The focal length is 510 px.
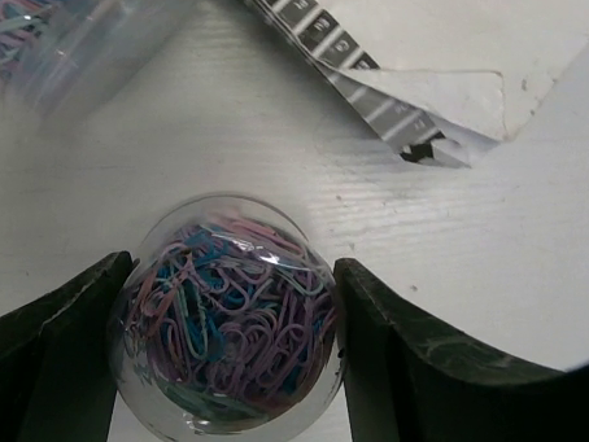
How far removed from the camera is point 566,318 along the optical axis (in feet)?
0.648

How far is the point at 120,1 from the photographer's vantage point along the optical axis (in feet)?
0.333

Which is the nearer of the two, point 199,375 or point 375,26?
point 199,375

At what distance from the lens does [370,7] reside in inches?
5.40

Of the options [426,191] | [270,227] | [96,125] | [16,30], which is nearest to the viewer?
[16,30]

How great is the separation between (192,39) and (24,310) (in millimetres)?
95

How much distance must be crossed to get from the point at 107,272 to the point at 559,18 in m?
0.146

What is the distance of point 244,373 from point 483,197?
11.1 centimetres

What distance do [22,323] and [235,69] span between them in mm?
101

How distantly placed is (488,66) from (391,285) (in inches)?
3.08

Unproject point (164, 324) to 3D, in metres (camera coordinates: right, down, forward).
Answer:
(-0.028, 0.022, 0.109)

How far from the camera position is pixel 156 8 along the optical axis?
11.4 cm

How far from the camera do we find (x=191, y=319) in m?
0.109

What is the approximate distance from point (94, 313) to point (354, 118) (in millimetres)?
104

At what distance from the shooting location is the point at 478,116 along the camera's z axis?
14.4cm

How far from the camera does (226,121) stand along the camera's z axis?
0.523 feet

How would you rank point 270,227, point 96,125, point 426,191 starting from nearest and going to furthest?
point 270,227 → point 96,125 → point 426,191

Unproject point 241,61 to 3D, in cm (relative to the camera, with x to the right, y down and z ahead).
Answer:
(-1.6, -4.9, 15.6)

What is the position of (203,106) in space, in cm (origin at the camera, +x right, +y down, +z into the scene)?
(-2.9, -3.6, 15.7)

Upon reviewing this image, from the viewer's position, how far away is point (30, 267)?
6.30 inches

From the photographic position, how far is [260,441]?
116mm

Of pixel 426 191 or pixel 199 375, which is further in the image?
pixel 426 191

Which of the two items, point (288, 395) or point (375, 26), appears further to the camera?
point (375, 26)
